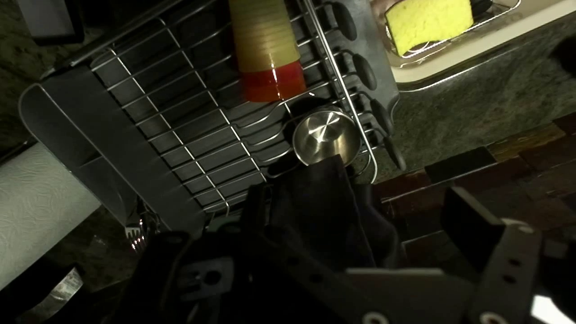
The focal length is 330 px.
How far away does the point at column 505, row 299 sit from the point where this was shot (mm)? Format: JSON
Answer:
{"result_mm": 74}
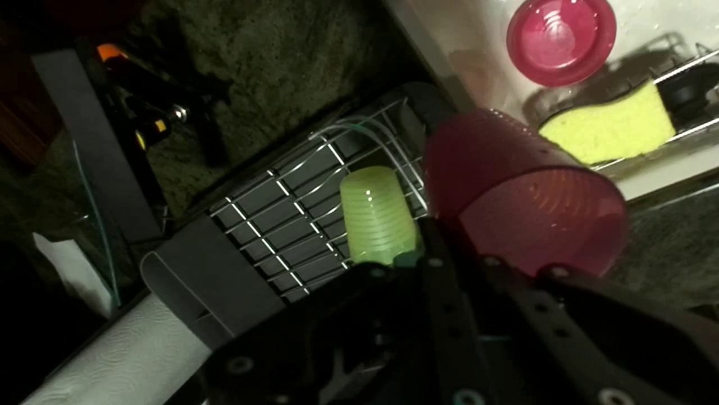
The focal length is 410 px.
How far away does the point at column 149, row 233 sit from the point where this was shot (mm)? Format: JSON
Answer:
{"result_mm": 356}
